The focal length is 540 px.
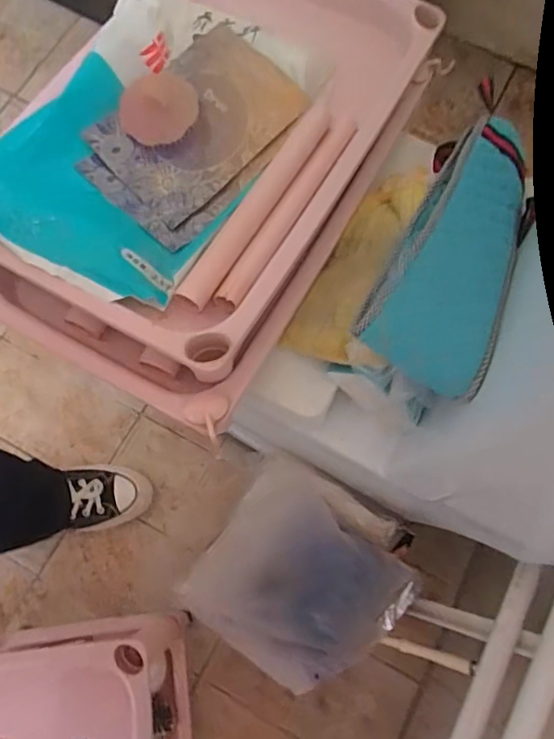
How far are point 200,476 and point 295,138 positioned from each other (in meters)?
0.57

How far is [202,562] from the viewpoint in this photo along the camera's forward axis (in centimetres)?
66.2

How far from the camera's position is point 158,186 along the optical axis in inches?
19.39

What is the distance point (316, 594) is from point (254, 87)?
0.57 metres

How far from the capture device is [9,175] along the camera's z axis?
455 millimetres

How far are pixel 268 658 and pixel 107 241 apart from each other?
54.1cm

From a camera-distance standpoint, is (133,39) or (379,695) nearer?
(133,39)

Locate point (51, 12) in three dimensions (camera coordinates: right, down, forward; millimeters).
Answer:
(-471, -745, 1127)

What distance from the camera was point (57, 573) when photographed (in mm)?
849

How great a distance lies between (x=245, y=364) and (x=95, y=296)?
0.13 meters

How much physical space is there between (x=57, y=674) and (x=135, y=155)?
1.709 ft

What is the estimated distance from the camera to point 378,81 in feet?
1.68

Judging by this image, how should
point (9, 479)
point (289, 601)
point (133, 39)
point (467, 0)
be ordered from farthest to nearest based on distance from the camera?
point (467, 0), point (9, 479), point (289, 601), point (133, 39)

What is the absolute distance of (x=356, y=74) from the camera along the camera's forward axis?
0.53 m

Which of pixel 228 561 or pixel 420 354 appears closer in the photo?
pixel 420 354

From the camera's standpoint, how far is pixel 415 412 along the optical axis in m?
0.47

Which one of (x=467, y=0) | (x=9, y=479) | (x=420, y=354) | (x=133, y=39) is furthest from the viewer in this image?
(x=467, y=0)

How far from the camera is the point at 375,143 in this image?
0.49m

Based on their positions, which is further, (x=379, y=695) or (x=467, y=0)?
(x=467, y=0)

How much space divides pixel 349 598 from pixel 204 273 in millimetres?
462

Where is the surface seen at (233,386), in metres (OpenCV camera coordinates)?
(-0.037, 0.014, 0.450)

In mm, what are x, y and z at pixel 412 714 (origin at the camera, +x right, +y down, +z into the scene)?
(197, 501, 784)

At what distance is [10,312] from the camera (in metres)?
0.48
